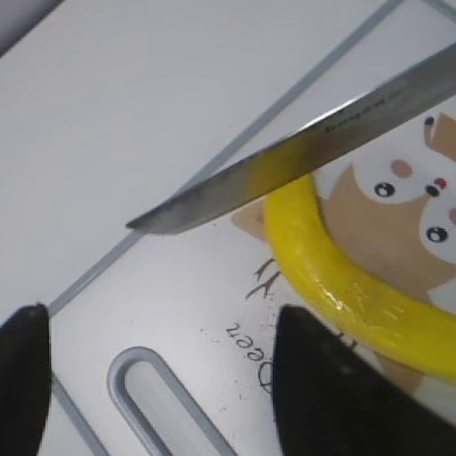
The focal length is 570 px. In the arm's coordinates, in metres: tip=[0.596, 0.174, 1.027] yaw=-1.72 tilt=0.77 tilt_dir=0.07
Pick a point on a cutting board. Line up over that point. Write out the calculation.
Cutting board: at (176, 318)
Spot straight below the gripper: (238, 407)
Offset right in the image ≈ -0.036 m
Offset up in the image ≈ 0.053 m
Image right, in the arm's axes = (cos(yaw), sin(yaw)) = (cos(-1.72), sin(-1.72)) = (-0.149, -0.989)
Image up, in the arm's axes = (-sin(yaw), cos(yaw)) = (0.989, -0.149)
Move = offset right × image right + offset up × image up = -0.036 × (-0.149, -0.989) + 0.053 × (0.989, -0.149) = (0.058, 0.028) m
Target = tip + move = (0.596, 0.174) + (0.058, 0.028) = (0.654, 0.202) m
Distance to move = √(0.058² + 0.028²) = 0.064 m
Lined up to begin with (within 0.02 m)? 0.064 ≥ 0.02, so no
